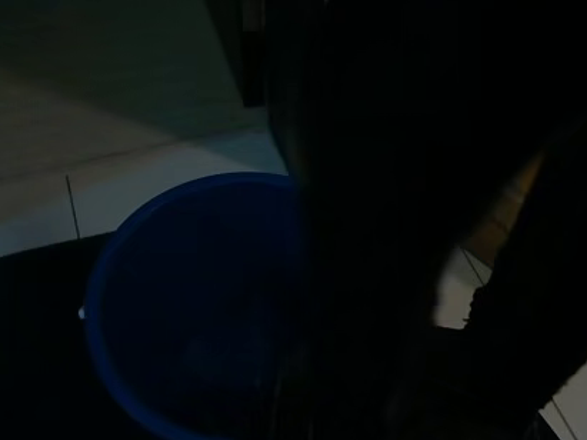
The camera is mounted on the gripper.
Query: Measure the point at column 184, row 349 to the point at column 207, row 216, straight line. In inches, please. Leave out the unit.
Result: 8.0
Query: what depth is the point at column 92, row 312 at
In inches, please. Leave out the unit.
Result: 18.6
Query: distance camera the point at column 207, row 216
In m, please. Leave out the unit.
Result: 0.580
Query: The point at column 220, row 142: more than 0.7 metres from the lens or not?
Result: yes
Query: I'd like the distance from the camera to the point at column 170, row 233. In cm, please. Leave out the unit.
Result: 56.2
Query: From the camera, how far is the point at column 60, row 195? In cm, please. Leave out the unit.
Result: 86.7
